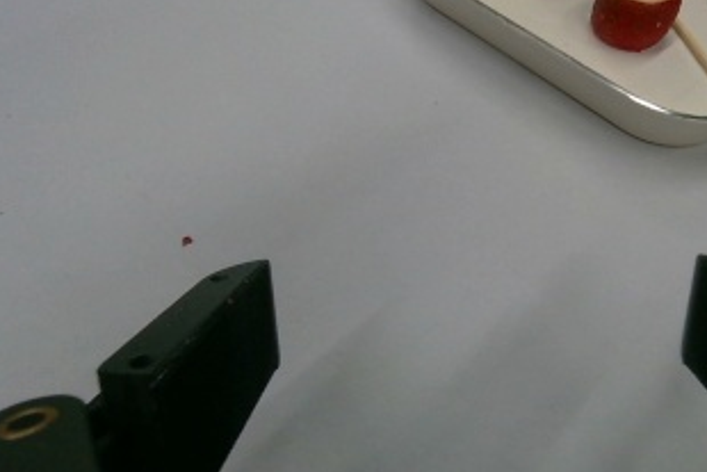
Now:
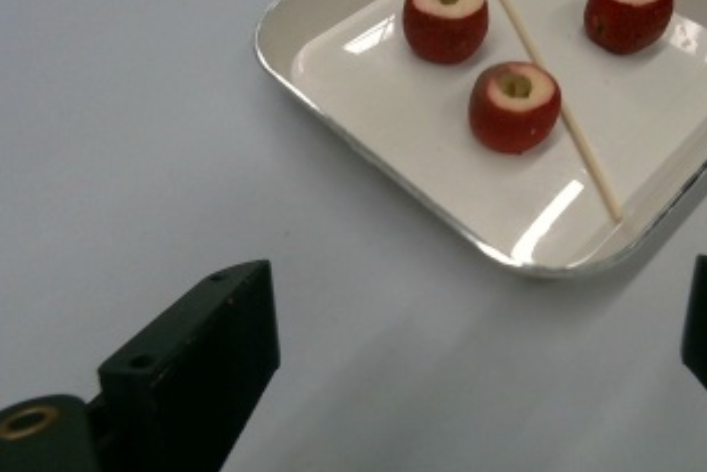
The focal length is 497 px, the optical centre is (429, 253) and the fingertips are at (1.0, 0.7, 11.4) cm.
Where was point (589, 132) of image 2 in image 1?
[701, 37]
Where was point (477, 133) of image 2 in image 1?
[601, 32]
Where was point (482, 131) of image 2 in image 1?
[609, 25]
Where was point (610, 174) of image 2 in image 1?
out of view
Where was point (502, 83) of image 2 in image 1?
out of view
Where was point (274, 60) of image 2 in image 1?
out of view
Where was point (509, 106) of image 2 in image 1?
out of view
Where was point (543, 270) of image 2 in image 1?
[677, 114]
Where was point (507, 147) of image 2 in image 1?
[630, 41]
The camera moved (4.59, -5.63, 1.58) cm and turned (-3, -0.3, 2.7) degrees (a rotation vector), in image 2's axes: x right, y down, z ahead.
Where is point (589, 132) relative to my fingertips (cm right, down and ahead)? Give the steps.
Same point in image 1: (701, 37)
Lens distortion: small
With the camera's turn undone = (701, 37) rotated by (3, 0.3, -2.7) degrees = (700, -9)
Shift in y = -9 - 132 = -141 px
Pixels from centre = -9 - 253 = -262 px
Depth = (focal length * move down - pixels from centre * move ahead) / shift = (497 * (-5.63) - (-262) * 1.58) / (-141) = (-2798.11 - (-413.96)) / (-141) = -2384.15 / (-141) = 16.9 cm
Right of the camera = (x - centre x) * depth / focal length = (589 - 429) * 16.9 / 497 = 5.4 cm
Down from the camera = (y - centre y) * depth / focal length = (132 - 253) * 16.9 / 497 = -4.1 cm
From the fingertips = (right, down, depth) - fingertips = (5.4, -4.1, 16.9) - (1.0, 0.7, 11.4) = (4.4, -4.8, 5.5) cm
Between the fingers? no
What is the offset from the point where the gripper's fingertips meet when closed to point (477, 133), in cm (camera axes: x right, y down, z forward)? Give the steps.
Same point in image 1: (601, 32)
Lens distortion: small
With the camera's turn undone = (601, 32) rotated by (3, 0.3, -2.7) degrees = (597, -9)
Shift in y = -9 - 133 = -142 px
Pixels from centre = -9 - 253 = -262 px
Depth = (focal length * move down - pixels from centre * move ahead) / shift = (497 * (-5.63) - (-262) * 1.58) / (-142) = (-2798.11 - (-413.96)) / (-142) = -2384.15 / (-142) = 16.8 cm
Right of the camera = (x - centre x) * depth / focal length = (477 - 429) * 16.8 / 497 = 1.6 cm
Down from the camera = (y - centre y) * depth / focal length = (133 - 253) * 16.8 / 497 = -4.1 cm
From the fingertips = (right, down, depth) - fingertips = (1.6, -4.1, 16.8) - (1.0, 0.7, 11.4) = (0.6, -4.8, 5.4) cm
Between the fingers? no
